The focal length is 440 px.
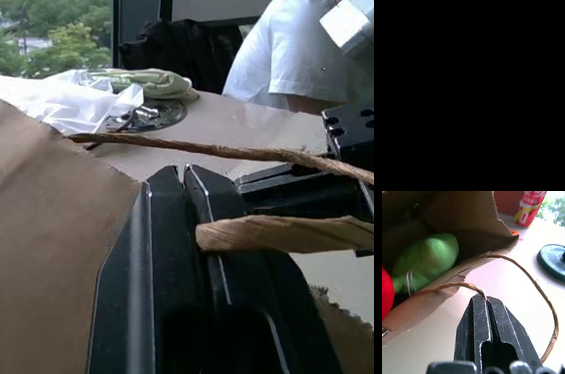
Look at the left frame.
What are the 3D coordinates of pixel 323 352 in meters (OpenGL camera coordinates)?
(0.018, -0.021, -0.060)

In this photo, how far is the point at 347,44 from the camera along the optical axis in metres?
0.163

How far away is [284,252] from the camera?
6.9 centimetres

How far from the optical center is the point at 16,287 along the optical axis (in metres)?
0.113

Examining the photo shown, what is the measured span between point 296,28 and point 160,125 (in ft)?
1.193

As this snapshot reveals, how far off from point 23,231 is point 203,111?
63.0cm

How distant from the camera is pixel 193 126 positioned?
0.670 m

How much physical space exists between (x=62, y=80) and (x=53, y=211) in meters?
0.606

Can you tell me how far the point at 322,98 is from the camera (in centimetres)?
82.7

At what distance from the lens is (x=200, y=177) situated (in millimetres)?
86

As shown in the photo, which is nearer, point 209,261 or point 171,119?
point 209,261

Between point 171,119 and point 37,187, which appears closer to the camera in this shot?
point 37,187

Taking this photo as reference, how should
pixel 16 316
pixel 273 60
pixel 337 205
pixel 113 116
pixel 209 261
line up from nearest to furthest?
pixel 209 261 → pixel 16 316 → pixel 337 205 → pixel 113 116 → pixel 273 60

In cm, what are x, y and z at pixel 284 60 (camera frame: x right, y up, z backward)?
(18.1, 23.6, -83.2)

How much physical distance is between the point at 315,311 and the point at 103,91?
2.020 ft

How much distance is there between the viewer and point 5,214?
12.4 cm

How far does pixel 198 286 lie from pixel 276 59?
83.8 cm

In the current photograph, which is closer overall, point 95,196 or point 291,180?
point 95,196

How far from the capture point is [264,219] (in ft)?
0.224

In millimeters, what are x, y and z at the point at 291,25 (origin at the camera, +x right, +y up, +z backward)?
(194, 304, -830)

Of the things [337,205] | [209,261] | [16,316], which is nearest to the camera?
[209,261]

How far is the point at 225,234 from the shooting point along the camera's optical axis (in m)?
0.066
